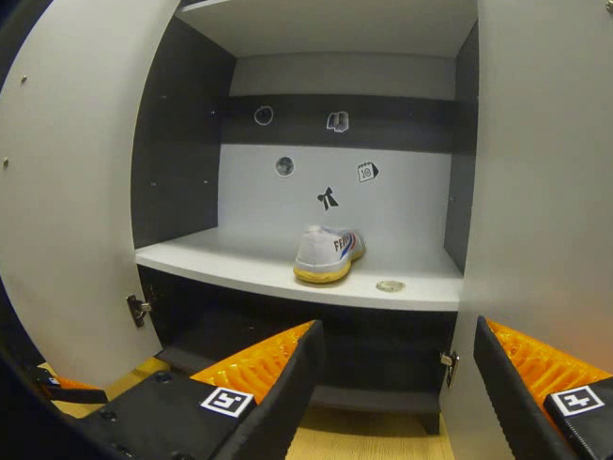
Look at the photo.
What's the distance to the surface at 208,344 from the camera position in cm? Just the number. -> 49.9
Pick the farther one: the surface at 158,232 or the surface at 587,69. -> surface at 158,232
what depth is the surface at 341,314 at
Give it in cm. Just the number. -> 62.5
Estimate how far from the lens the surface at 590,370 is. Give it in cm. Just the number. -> 5.9
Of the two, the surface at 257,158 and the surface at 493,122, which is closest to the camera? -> surface at 493,122
